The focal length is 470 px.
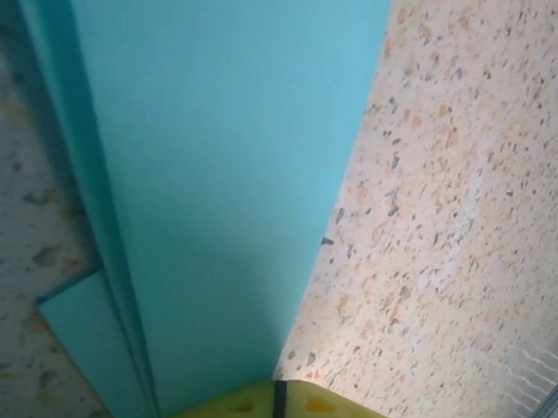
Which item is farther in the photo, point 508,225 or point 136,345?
point 508,225

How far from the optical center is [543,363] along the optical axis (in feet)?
1.027

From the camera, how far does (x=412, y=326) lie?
131 mm

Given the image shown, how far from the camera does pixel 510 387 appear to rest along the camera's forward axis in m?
0.266

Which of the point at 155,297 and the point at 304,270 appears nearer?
the point at 155,297

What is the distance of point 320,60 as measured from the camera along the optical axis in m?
0.068

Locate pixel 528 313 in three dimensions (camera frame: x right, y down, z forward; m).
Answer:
(0.122, 0.051, 0.226)

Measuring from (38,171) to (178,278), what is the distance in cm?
2.3

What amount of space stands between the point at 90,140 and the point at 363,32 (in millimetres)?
45

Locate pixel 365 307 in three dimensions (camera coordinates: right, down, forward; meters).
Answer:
(0.020, 0.023, 0.107)

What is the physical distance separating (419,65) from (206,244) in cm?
5.3

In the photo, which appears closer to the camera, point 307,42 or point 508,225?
point 307,42

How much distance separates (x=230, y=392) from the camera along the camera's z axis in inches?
3.20

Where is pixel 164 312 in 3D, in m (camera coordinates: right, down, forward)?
(-0.016, 0.014, 0.064)

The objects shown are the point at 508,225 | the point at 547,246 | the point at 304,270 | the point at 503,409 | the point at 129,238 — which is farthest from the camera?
the point at 503,409

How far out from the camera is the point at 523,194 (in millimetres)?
154

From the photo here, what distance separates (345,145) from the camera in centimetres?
7.9

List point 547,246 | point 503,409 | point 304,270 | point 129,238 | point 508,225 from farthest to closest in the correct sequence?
point 503,409, point 547,246, point 508,225, point 304,270, point 129,238

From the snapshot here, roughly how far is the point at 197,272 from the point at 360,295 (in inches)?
1.94

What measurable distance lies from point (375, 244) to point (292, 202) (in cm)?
3.3

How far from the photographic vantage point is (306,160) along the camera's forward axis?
7.3 centimetres

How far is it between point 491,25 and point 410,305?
0.070m

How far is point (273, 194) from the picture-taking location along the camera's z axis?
0.070 metres
